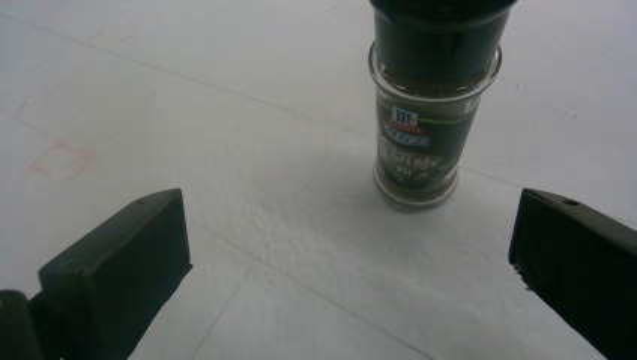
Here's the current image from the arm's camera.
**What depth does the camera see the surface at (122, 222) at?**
Its depth is about 0.070 meters.

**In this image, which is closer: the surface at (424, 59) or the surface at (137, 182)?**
The surface at (424, 59) is closest.

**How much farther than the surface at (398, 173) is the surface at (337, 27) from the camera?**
The surface at (337, 27) is farther by 0.113 meters.

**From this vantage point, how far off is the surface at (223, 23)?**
Around 0.288 meters.

